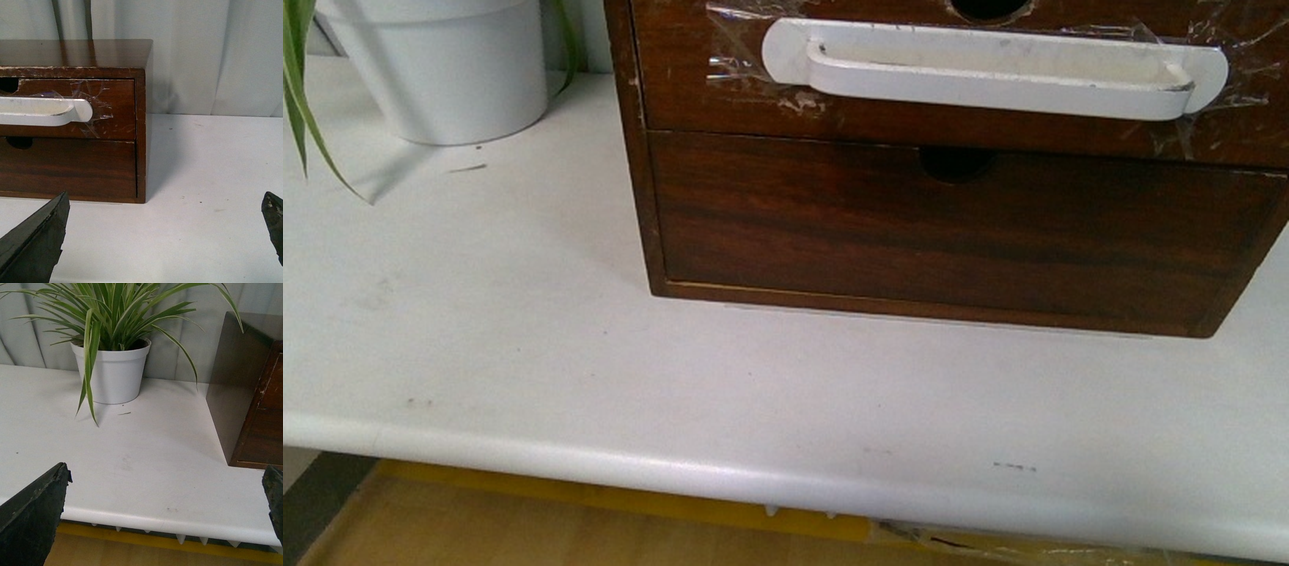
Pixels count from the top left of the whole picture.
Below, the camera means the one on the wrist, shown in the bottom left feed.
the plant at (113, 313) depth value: 47.7 centimeters
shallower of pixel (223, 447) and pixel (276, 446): pixel (276, 446)
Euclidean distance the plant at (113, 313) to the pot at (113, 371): 11.6 centimeters
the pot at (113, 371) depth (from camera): 50.8 centimeters
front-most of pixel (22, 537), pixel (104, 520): pixel (22, 537)
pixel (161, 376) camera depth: 71.3 centimeters
